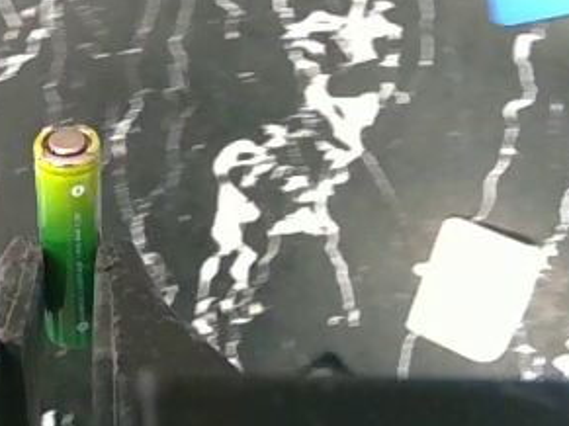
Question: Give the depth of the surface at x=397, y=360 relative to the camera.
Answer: ~0.367 meters

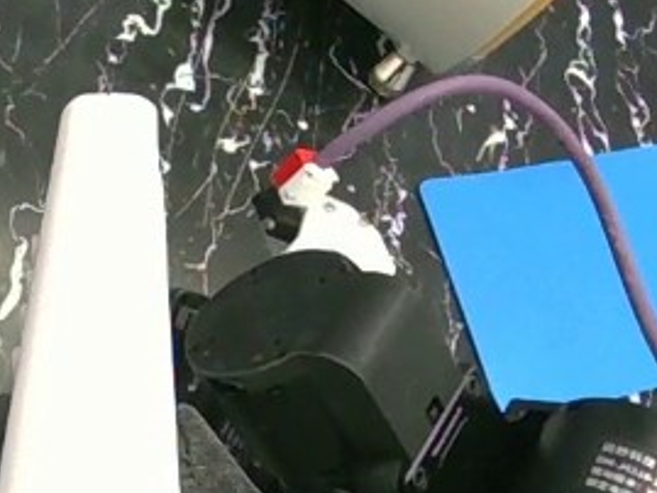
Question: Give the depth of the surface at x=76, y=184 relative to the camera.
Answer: ~0.145 meters

